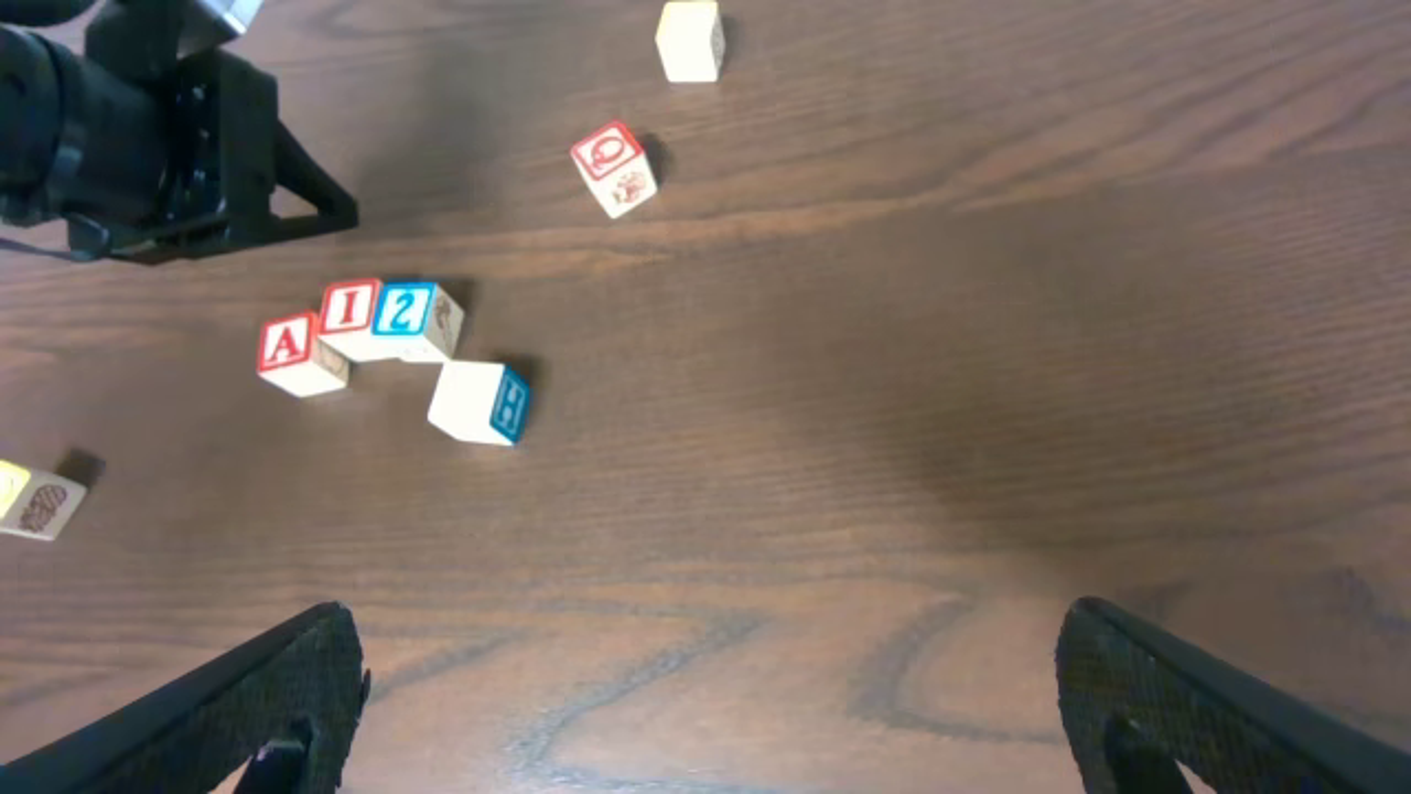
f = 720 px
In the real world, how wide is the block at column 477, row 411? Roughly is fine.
4 centimeters

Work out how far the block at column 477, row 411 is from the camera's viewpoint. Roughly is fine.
32 centimeters

